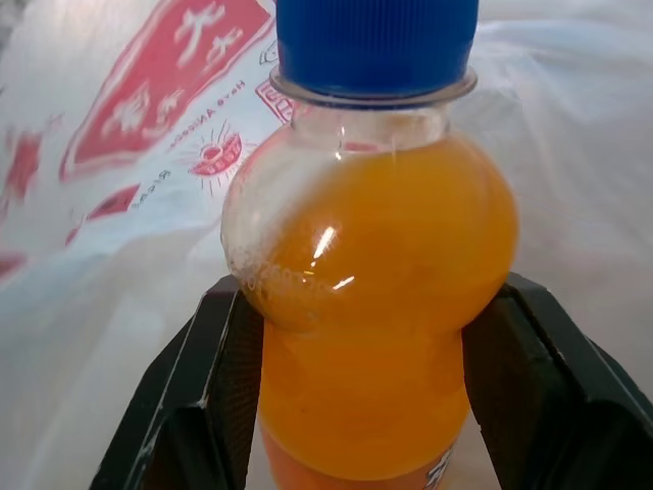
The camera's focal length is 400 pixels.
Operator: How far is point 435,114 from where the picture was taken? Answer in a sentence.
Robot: From the lens, point 435,114 is about 6.7 centimeters away.
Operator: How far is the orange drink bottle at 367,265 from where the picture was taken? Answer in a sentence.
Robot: From the lens, the orange drink bottle at 367,265 is about 6.5 centimeters away.
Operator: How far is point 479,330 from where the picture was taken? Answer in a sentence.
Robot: From the lens, point 479,330 is about 7.8 centimeters away.
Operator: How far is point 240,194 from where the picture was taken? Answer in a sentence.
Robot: From the lens, point 240,194 is about 8.1 centimeters away.
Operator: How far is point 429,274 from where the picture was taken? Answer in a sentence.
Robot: From the lens, point 429,274 is about 6.6 centimeters away.
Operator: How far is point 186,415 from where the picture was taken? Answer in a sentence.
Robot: From the lens, point 186,415 is about 5.8 centimeters away.
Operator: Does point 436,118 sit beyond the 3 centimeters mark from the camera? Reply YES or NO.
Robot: YES
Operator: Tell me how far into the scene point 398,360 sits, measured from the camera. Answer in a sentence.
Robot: From the lens, point 398,360 is about 7.5 centimeters away.
